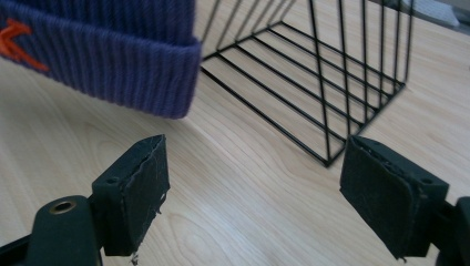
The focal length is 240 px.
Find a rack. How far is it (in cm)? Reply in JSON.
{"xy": [300, 74], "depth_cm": 28.4}
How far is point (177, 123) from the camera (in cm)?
23.6
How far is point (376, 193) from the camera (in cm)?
7.6
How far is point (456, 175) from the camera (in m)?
0.208
